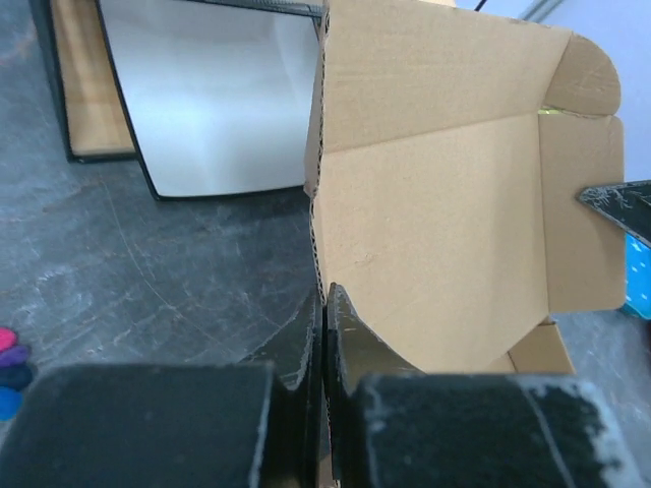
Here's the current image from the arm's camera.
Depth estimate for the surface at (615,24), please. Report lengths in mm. ~653 mm
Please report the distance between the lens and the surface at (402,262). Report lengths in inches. ~8.8 in
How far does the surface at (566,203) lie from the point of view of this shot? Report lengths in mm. ~324 mm
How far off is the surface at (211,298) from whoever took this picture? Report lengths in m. ~0.318 m
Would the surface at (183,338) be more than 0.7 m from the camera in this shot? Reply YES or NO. NO
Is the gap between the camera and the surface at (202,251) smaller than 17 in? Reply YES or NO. YES
